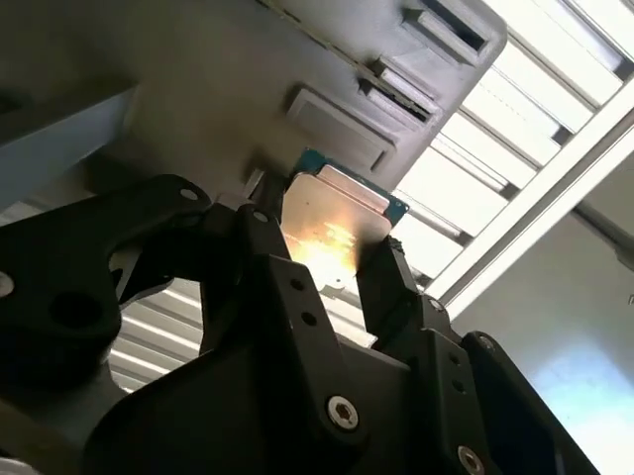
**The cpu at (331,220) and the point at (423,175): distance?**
Straight-line distance, the cpu at (331,220) to the point at (423,175): 4.4 in.

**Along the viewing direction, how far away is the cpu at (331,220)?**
In this image, the depth of the cpu at (331,220) is roughly 5.5 in.

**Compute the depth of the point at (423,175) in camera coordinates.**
The depth of the point at (423,175) is 9.1 in.

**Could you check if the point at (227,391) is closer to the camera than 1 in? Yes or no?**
No.

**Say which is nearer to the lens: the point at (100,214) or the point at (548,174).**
For the point at (100,214) versus the point at (548,174), closer to the camera is the point at (100,214).

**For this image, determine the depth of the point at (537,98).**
The point at (537,98) lies at roughly 8.2 in from the camera.

